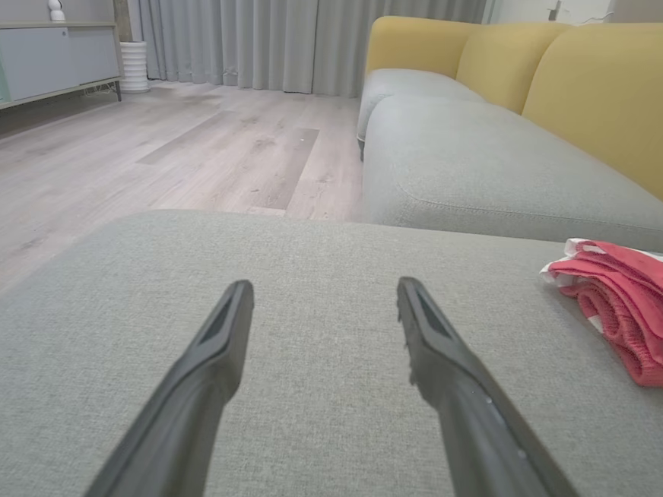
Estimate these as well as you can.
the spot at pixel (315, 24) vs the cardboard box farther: not in frame
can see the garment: yes
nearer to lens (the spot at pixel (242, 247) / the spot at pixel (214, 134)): the spot at pixel (242, 247)
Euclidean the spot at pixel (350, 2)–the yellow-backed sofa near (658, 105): 306.4 centimeters
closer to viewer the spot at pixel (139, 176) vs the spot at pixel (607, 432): the spot at pixel (607, 432)
